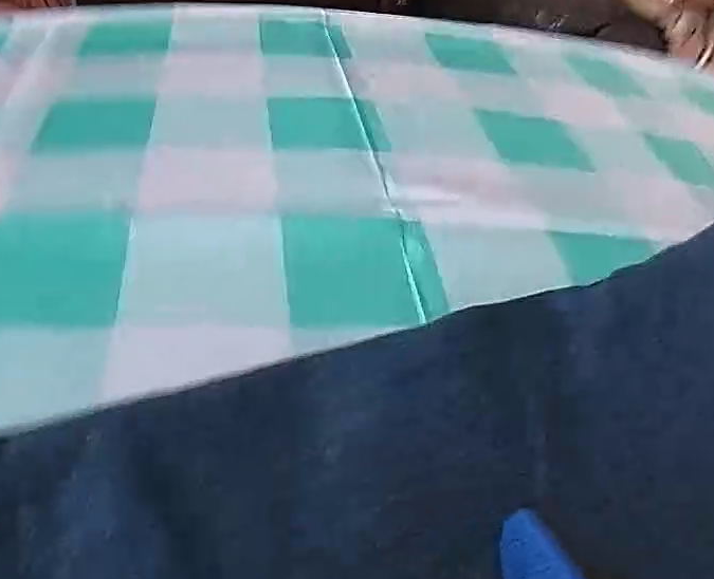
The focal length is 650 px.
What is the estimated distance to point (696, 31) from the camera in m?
0.68

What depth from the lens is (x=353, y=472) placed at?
157mm

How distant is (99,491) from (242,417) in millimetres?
41

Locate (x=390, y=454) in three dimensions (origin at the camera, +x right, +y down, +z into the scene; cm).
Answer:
(0.9, 4.1, 16.2)

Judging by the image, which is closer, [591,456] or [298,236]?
[591,456]

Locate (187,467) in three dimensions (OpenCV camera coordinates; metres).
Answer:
(-0.040, 0.043, 0.151)

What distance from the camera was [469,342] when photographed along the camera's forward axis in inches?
7.62

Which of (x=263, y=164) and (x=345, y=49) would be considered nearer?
(x=263, y=164)

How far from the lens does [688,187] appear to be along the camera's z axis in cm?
33.0

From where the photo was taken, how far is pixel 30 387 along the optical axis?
17.4cm

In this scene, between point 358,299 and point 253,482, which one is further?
point 358,299

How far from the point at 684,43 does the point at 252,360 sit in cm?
74.0

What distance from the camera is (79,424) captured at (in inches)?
6.03

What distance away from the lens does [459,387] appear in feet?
0.59

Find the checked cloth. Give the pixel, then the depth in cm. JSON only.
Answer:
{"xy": [81, 185], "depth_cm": 25.1}

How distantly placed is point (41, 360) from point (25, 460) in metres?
0.05

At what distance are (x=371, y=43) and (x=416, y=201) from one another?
178 millimetres

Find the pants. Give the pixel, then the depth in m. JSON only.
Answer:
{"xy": [293, 534], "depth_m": 0.142}

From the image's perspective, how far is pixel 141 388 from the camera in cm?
18.0
